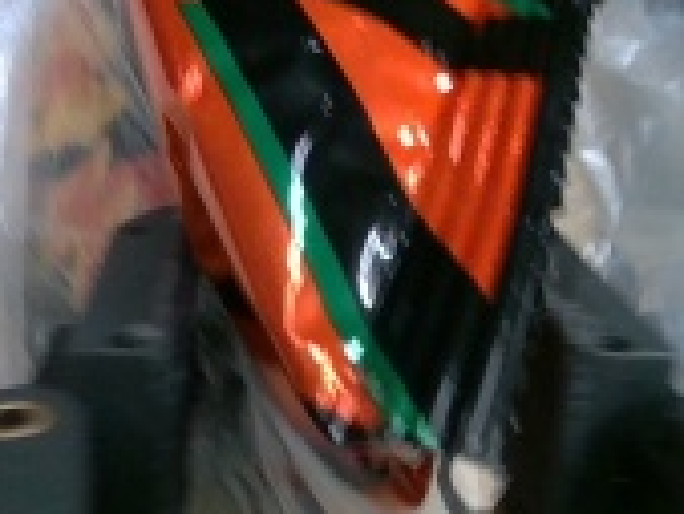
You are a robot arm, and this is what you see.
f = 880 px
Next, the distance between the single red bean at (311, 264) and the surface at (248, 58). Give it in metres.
Not in the image
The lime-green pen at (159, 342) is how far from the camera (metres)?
Not in the image
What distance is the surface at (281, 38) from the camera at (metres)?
0.089
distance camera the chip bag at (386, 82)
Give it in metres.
0.089
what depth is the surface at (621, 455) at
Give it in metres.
0.081
